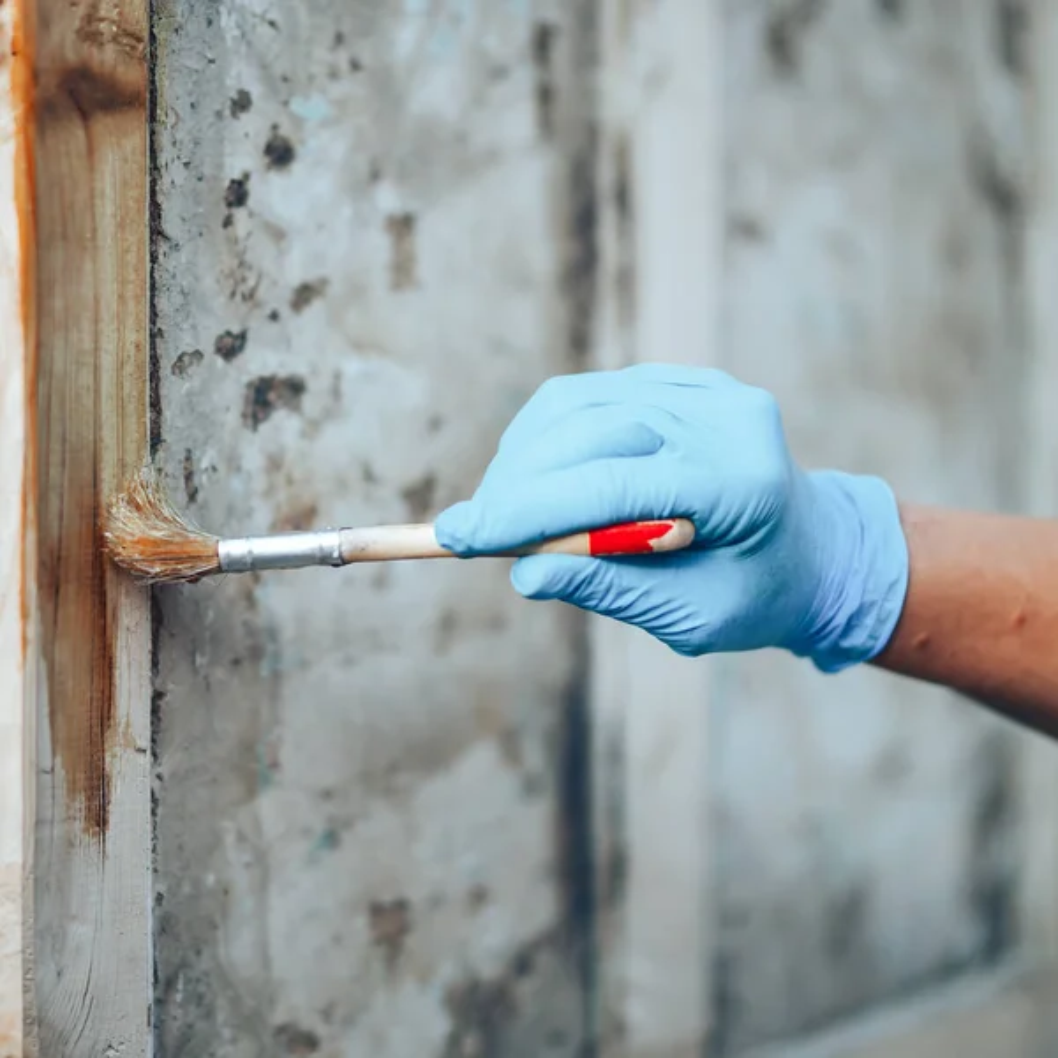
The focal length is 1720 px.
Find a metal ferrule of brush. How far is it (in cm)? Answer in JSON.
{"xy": [281, 551], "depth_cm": 60.4}
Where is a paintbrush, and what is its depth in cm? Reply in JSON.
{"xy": [208, 554], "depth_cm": 60.4}
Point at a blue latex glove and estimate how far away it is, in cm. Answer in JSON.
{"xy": [713, 482], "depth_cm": 62.9}
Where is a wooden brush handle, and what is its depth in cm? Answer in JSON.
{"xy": [577, 543], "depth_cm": 62.2}
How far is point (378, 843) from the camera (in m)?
0.795
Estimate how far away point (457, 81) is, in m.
0.811
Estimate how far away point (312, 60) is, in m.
0.732
